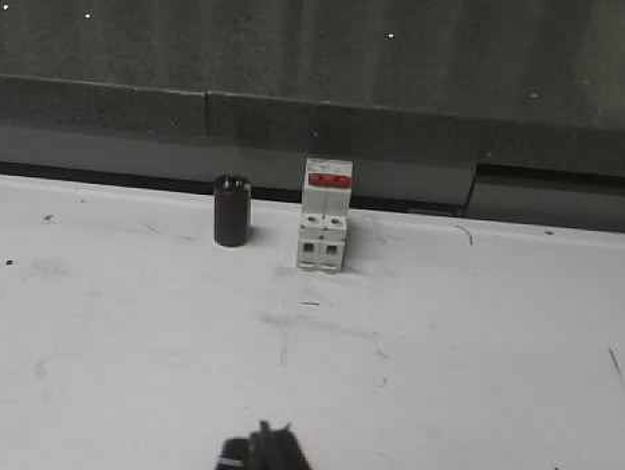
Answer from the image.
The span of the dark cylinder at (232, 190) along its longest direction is 0.06 m.
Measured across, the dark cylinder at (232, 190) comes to 0.03 m.
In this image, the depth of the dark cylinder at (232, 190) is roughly 0.51 m.
